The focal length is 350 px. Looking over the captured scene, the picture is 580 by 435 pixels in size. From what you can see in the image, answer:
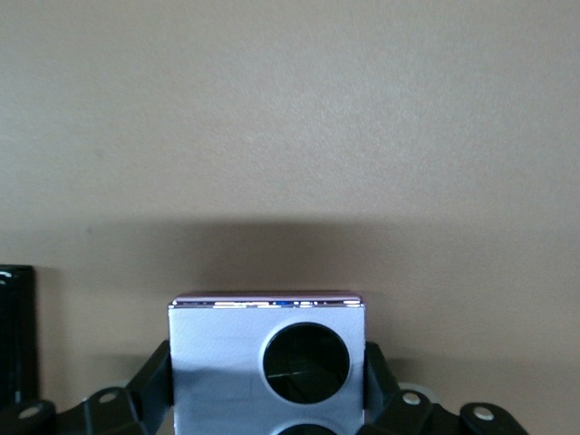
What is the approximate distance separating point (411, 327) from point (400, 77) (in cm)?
10.1

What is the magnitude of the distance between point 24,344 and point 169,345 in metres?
0.059

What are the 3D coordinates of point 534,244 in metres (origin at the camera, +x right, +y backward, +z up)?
(0.098, -0.141, -0.009)

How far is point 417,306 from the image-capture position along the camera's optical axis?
0.144 metres

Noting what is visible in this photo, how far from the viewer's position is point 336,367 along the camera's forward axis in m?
0.131

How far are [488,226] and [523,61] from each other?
0.213 feet

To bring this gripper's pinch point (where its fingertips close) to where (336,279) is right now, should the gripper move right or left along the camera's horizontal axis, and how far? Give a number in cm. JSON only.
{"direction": "right", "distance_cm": 2.8}

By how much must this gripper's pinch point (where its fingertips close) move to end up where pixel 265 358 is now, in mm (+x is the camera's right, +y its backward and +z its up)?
(0, 33, 11)

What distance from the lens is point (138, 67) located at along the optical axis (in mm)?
138

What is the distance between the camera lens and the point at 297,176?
0.462 ft

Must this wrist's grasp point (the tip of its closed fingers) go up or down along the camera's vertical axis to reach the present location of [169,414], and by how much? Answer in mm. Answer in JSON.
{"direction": "down", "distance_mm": 22}

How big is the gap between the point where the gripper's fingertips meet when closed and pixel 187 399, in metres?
0.043

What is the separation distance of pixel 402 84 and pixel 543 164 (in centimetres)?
6.4

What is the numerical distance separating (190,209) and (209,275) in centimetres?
2.8

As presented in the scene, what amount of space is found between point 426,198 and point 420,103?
0.123 feet

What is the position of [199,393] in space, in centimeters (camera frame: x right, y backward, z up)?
(-3.6, -13.4, -6.6)

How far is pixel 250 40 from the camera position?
13.6cm

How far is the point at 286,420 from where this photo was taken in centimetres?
13.4

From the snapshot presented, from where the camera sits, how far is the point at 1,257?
14.7cm

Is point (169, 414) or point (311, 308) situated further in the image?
point (169, 414)

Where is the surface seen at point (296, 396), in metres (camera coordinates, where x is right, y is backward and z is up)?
(0.001, -0.132, -0.066)

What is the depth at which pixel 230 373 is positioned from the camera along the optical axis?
0.133m

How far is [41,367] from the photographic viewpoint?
151 millimetres
